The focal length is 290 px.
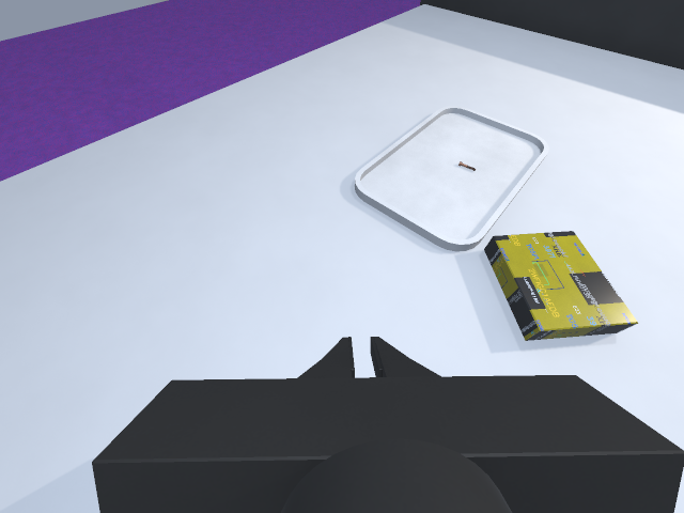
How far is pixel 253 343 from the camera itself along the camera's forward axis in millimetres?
216

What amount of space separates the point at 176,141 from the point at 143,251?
17.2 centimetres

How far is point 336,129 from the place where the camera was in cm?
37.9

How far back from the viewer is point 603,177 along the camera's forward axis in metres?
0.326

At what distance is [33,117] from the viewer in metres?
1.932

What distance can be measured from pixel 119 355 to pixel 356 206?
0.233 meters

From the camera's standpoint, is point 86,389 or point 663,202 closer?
point 86,389

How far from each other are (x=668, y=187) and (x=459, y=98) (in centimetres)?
26.6

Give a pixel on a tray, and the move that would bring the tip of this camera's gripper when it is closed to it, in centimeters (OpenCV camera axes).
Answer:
(446,187), offset (10.3, -11.5, 17.6)

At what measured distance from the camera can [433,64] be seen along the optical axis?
1.617 ft

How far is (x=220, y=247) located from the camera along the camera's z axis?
268 mm

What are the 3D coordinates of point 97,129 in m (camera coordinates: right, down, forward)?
(-1.557, -0.807, 1.848)

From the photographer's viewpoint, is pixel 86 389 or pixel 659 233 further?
pixel 659 233

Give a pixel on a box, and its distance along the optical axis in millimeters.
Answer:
(556, 286), 221 millimeters

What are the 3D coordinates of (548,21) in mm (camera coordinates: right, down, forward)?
(398, -452, 558)

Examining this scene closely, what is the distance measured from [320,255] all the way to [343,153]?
153mm

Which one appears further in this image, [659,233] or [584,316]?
[659,233]

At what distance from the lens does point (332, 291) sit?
24.2cm

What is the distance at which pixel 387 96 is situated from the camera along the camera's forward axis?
42.9cm
